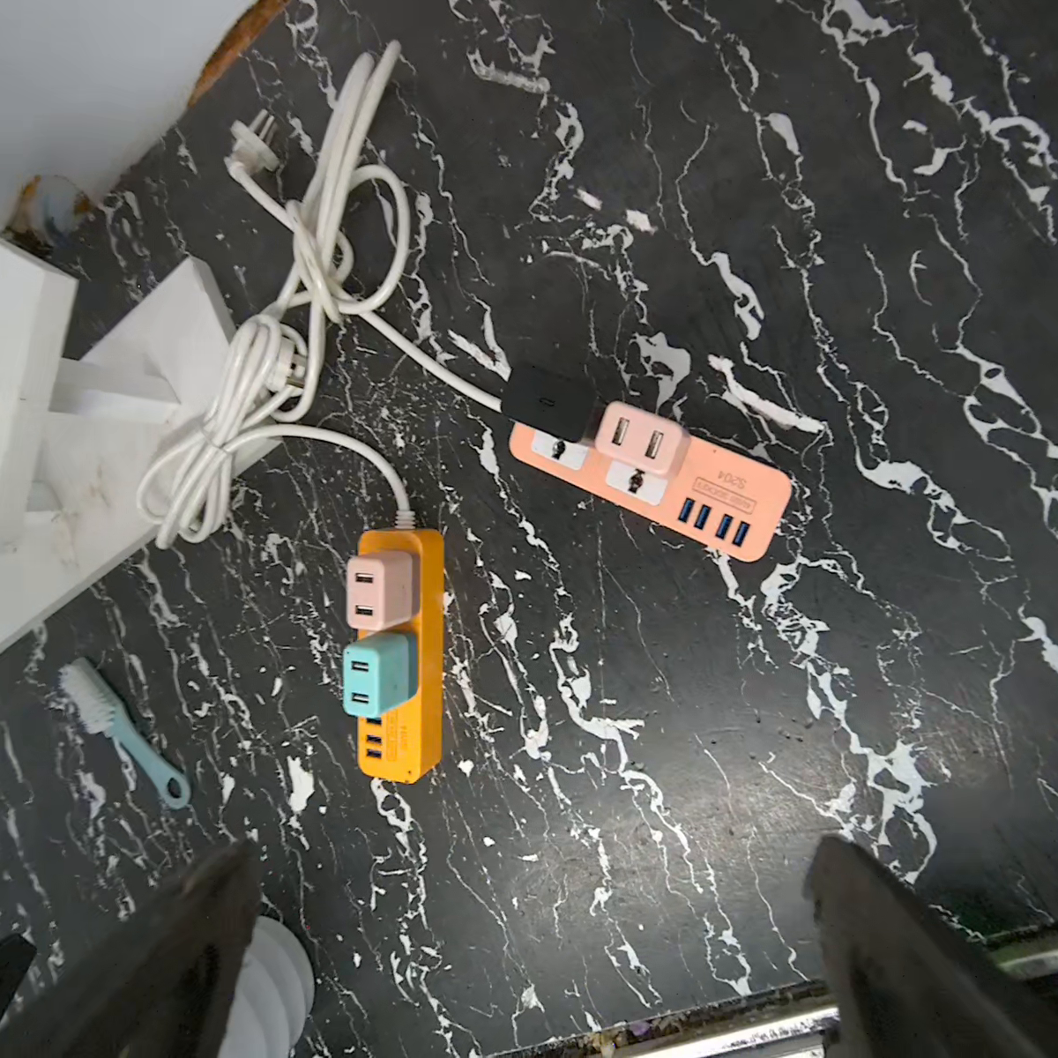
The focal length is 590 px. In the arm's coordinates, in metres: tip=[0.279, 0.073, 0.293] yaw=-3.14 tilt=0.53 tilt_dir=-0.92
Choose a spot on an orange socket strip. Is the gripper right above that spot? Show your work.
Orange socket strip: at (403, 736)
Spot straight below the gripper: (692, 605)
Error right in the image: about -0.182 m
Error up in the image: about -0.090 m
Image right, in the arm's axes = (cos(yaw), sin(yaw)) = (cos(-3.14), sin(-3.14)) = (-1.000, -0.002)
Image up, in the arm's axes = (-sin(yaw), cos(yaw)) = (0.002, -1.000)
Move = error right * image right + error up * image up = -0.182 * (-1.000, -0.002) + (-0.090) * (0.002, -1.000) = (0.182, 0.090) m
Target = tip + move = (0.279, 0.073) + (0.182, 0.090) = (0.461, 0.163) m
Distance to move = sqrt(0.182^2 + 0.090^2) = 0.203 m
Lined up (within 0.02 m)? 0.203 >= 0.02, so no
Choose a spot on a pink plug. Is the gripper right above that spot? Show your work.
Pink plug: at (379, 575)
Spot straight below the gripper: (692, 605)
Error right in the image: about -0.169 m
Error up in the image: about 0.016 m
Image right, in the arm's axes = (cos(yaw), sin(yaw)) = (cos(-3.14), sin(-3.14)) = (-1.000, -0.002)
Image up, in the arm's axes = (-sin(yaw), cos(yaw)) = (0.002, -1.000)
Move = error right * image right + error up * image up = -0.169 * (-1.000, -0.002) + 0.016 * (0.002, -1.000) = (0.169, -0.016) m
Target = tip + move = (0.279, 0.073) + (0.169, -0.016) = (0.448, 0.057) m
Distance to move = sqrt(0.169^2 + (-0.016)^2) = 0.170 m
Lined up (within 0.02 m)? 0.170 >= 0.02, so no
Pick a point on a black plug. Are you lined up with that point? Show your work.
Black plug: at (550, 402)
Spot straight below the gripper: (692, 605)
Error right in the image: about -0.065 m
Error up in the image: about 0.104 m
Image right, in the arm's axes = (cos(yaw), sin(yaw)) = (cos(-3.14), sin(-3.14)) = (-1.000, -0.002)
Image up, in the arm's axes = (-sin(yaw), cos(yaw)) = (0.002, -1.000)
Move = error right * image right + error up * image up = -0.065 * (-1.000, -0.002) + 0.104 * (0.002, -1.000) = (0.065, -0.104) m
Target = tip + move = (0.279, 0.073) + (0.065, -0.104) = (0.344, -0.031) m
Distance to move = sqrt(0.065^2 + (-0.104)^2) = 0.123 m
Lined up (within 0.02 m)? 0.123 >= 0.02, so no
